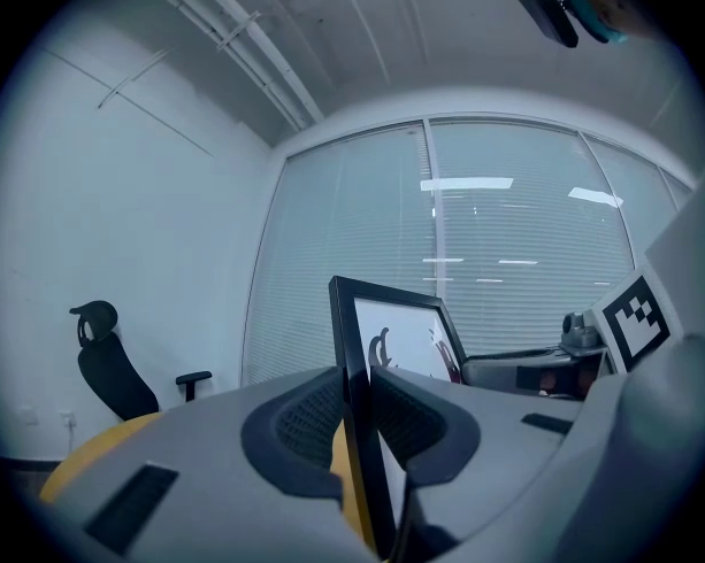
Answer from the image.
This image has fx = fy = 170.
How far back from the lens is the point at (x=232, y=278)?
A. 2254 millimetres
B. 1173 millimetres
B
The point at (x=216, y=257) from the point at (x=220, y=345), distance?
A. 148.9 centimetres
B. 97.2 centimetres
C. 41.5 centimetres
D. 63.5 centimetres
D
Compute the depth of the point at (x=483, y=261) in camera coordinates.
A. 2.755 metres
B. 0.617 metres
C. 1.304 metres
B
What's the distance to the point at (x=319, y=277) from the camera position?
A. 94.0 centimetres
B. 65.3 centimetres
A
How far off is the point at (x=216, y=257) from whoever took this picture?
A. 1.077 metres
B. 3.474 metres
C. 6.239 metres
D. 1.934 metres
A
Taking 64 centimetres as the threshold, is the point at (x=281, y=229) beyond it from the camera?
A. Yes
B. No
A
